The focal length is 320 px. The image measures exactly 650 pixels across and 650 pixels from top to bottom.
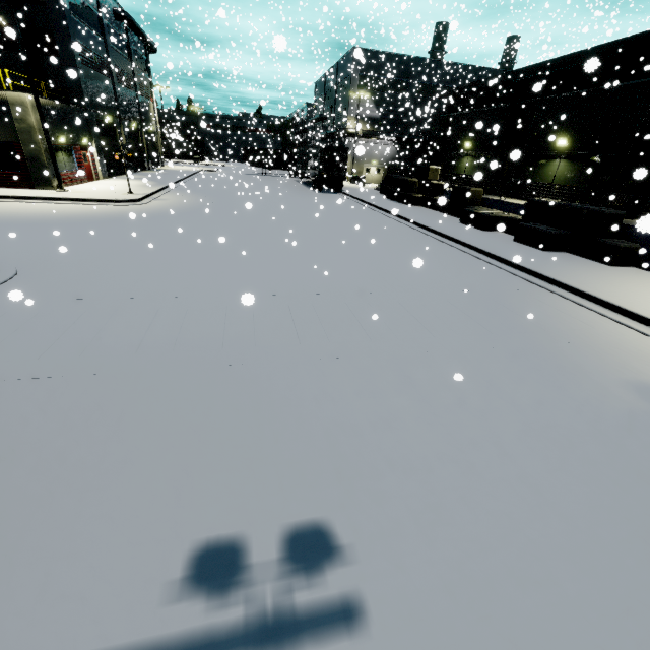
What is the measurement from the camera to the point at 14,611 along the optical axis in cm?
242

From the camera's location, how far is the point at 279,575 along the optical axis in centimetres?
274

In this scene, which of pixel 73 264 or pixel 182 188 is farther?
pixel 182 188

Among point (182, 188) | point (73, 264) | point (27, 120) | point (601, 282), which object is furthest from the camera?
point (182, 188)

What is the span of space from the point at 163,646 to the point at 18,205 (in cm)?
2134

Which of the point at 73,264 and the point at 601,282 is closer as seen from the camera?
the point at 73,264

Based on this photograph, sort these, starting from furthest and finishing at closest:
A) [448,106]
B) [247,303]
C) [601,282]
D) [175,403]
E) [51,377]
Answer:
[448,106], [601,282], [51,377], [175,403], [247,303]

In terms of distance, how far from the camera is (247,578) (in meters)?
2.71

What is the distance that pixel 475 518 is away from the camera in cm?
330

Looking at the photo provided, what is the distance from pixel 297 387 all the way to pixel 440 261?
9.18 m

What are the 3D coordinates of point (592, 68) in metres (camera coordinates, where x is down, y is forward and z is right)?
(-3.22, 4.09, 3.36)

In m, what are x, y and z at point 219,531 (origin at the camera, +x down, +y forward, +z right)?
(1.92, 3.02, -0.98)

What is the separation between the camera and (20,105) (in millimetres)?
17828

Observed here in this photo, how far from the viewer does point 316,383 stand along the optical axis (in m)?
5.09

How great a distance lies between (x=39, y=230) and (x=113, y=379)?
37.6 feet

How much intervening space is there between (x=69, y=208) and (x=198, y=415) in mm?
17826

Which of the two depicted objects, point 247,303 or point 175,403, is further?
point 175,403

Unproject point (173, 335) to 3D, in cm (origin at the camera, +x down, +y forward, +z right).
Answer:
(20, 608, -284)

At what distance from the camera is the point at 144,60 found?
41.4 metres

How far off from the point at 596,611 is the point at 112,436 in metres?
5.06

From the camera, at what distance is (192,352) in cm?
562

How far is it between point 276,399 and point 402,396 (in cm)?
190

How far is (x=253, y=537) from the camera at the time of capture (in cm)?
300
